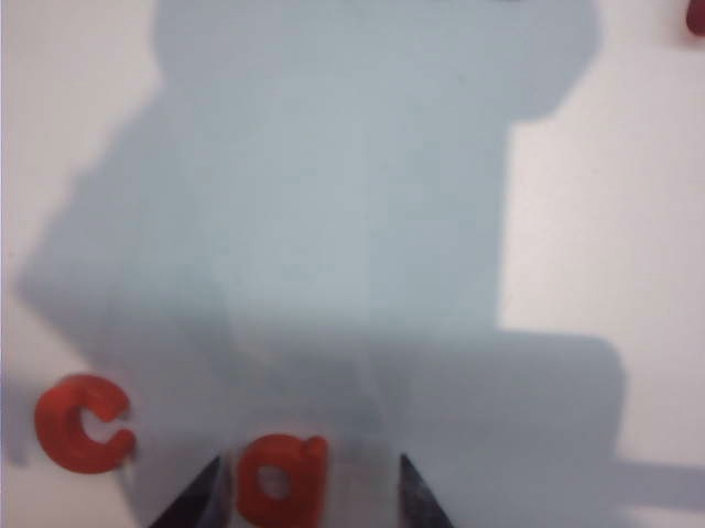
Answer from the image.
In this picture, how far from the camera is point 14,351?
12.1 cm

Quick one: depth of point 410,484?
8.5 cm

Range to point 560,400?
10.5 cm

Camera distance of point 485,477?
11.2 cm

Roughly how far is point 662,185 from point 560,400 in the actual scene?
4.7 cm

